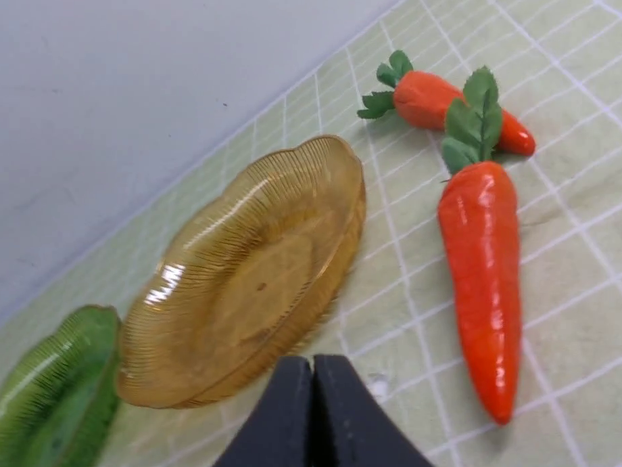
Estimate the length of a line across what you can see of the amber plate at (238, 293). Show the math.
Real size ≈ 23.0 cm
Edges: (121, 398), (362, 174)
Apparent size = sqrt((362 - 121)^2 + (398 - 174)^2) = 329 px
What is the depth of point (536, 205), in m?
0.332
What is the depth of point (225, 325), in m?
0.479
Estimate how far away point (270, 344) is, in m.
0.360
